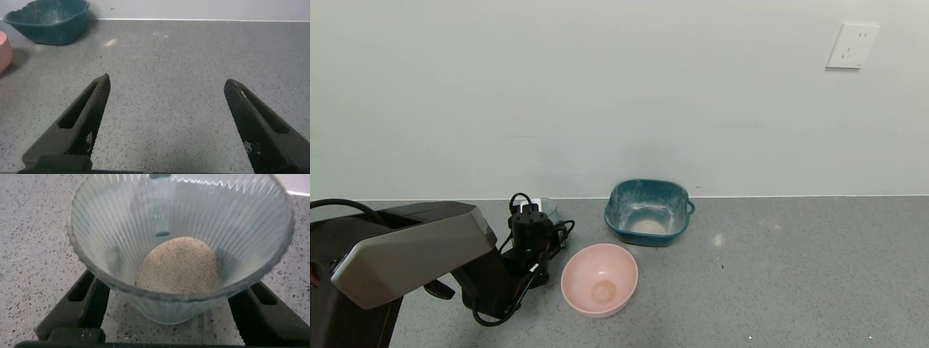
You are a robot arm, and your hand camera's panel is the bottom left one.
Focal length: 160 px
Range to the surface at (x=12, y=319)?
148 mm, roughly.
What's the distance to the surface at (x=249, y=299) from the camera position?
Roughly 79 mm from the viewpoint.
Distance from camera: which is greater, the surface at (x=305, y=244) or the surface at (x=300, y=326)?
The surface at (x=305, y=244), it's more distant.
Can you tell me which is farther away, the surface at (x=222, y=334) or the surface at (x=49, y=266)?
The surface at (x=49, y=266) is the more distant one.
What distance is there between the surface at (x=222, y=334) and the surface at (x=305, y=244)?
They're about 138 mm apart.
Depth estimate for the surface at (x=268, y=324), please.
66 mm.
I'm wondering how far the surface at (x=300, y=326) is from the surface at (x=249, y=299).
Just about 20 mm.
